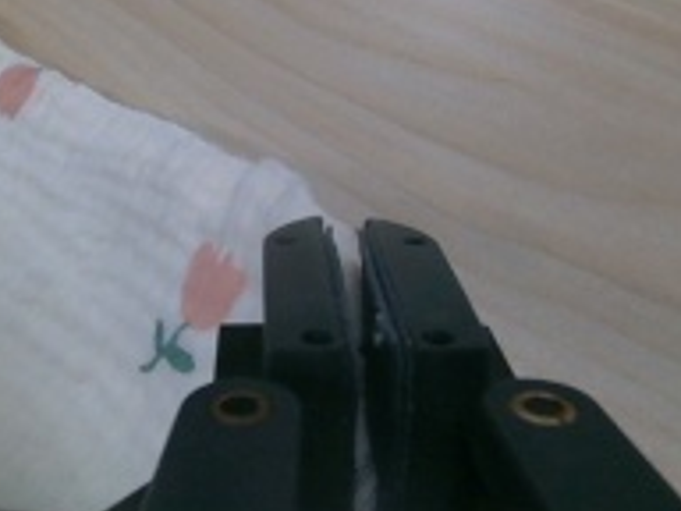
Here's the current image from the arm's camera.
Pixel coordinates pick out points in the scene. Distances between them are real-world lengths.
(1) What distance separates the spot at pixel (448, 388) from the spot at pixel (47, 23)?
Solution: approximately 6.9 inches
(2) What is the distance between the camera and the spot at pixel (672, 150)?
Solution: approximately 6.2 inches
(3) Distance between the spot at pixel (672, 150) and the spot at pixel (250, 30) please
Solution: approximately 4.0 inches
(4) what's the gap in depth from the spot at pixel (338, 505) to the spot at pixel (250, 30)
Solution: approximately 4.5 inches
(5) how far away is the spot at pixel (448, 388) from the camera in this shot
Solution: approximately 3.0 inches
